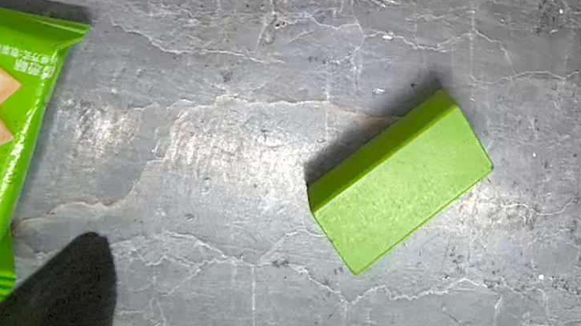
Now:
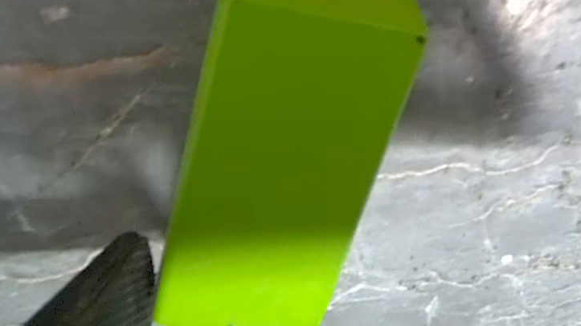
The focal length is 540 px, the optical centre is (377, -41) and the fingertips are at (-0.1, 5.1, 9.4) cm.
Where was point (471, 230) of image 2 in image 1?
[524, 251]
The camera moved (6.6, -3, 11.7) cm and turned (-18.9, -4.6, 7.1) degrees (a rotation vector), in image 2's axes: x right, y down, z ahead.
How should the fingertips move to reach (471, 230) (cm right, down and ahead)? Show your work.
Same point in image 1: (524, 251)
Lens distortion: small, but non-square pixels can throw off triangulation
Depth ≈ 11.7 cm
Right of the camera ≈ 2.0 cm
Down from the camera ≈ 5.5 cm
Offset = (right, down, depth) - fingertips = (2.0, 5.5, 11.7) - (-0.1, 5.1, 9.4) = (2.1, 0.4, 2.3) cm
Between the fingers? no
